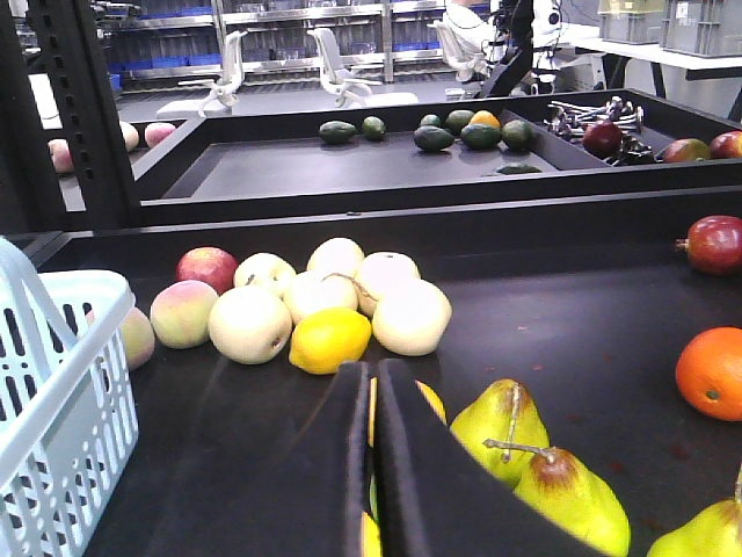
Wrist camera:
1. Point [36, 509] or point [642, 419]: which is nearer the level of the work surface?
Point [642, 419].
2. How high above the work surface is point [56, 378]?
~6 inches.
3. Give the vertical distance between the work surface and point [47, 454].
~4 inches.
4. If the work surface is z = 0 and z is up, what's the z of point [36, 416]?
~6 inches.
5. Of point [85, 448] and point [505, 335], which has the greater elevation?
Point [85, 448].
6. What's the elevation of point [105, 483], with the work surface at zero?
~1 inch.
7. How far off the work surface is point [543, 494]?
~3 inches.
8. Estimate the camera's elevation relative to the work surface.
~14 inches.
